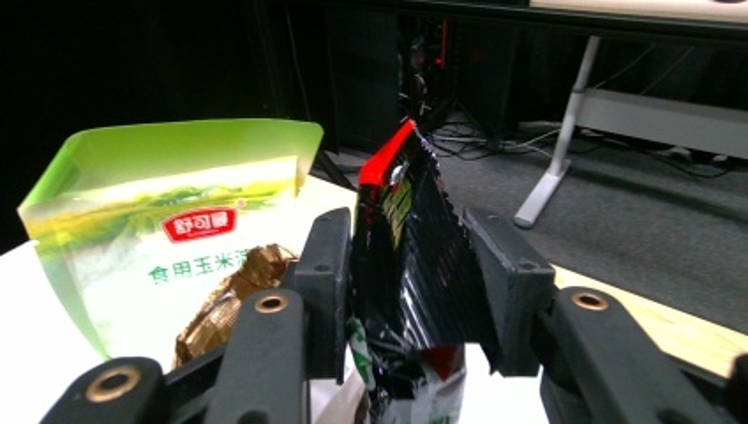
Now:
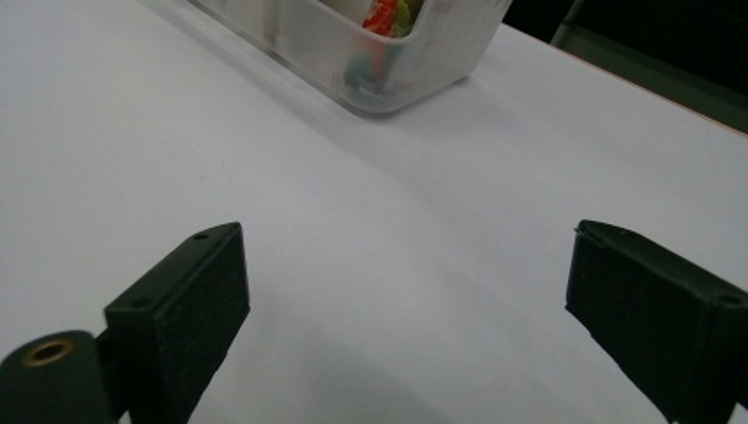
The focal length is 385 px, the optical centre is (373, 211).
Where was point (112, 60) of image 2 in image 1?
out of view
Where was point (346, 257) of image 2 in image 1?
out of view
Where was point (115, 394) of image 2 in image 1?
on the gripper
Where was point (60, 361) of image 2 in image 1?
on the gripper
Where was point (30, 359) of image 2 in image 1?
on the gripper
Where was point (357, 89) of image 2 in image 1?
out of view
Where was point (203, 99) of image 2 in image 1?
out of view
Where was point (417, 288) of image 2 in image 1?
out of view
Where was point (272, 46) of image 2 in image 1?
out of view
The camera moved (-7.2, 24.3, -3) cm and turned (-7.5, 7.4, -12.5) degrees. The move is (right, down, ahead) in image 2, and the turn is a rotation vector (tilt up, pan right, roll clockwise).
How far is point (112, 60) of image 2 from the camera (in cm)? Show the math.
Match in image 1: out of view, so can't triangulate
Estimated depth ≈ 21.7 cm
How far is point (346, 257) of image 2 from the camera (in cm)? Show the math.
Match in image 1: out of view, so can't triangulate
Estimated depth ≈ 15.9 cm
